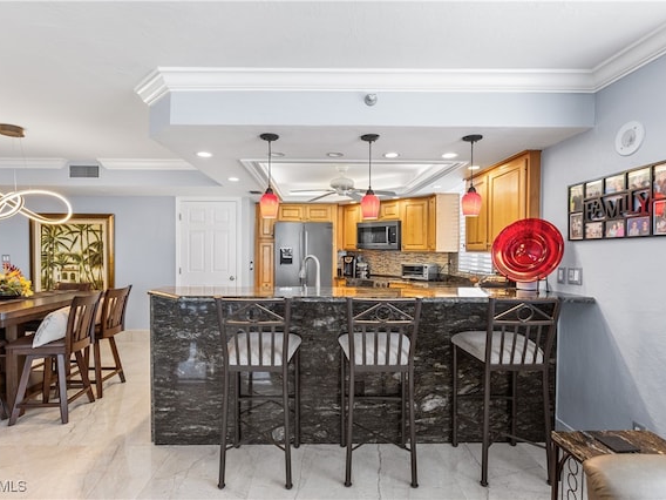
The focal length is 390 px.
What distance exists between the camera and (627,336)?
2.19m

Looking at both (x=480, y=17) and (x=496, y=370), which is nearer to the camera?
(x=480, y=17)

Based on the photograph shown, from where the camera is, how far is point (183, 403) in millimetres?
2543

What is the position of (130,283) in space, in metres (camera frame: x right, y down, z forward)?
(-2.81, 0.46, 5.26)

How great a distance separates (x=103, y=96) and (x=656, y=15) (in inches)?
125

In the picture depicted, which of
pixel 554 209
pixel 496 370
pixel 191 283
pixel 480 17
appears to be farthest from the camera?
pixel 191 283

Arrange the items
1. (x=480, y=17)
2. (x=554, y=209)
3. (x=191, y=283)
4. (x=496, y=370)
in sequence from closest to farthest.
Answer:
(x=480, y=17)
(x=496, y=370)
(x=554, y=209)
(x=191, y=283)

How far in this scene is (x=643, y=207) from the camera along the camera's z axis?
2061 millimetres

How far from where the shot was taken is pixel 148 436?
2.63 m

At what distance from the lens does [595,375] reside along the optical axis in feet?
7.96

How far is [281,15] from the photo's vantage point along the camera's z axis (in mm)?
1776

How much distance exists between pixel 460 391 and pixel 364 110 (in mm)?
1941

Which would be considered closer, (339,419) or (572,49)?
(572,49)

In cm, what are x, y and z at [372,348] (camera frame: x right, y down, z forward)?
(22, 57, 224)

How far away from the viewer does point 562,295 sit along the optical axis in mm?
2609

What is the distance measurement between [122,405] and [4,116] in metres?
2.54

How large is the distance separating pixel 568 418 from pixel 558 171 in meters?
1.69

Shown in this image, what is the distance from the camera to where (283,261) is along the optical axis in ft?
18.9

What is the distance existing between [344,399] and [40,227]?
5168 millimetres

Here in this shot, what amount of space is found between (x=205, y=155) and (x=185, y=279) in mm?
2699

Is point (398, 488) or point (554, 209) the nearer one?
point (398, 488)

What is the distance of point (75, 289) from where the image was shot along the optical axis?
4.36 metres

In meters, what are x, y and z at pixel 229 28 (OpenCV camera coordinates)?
(-0.51, -1.08, 1.87)
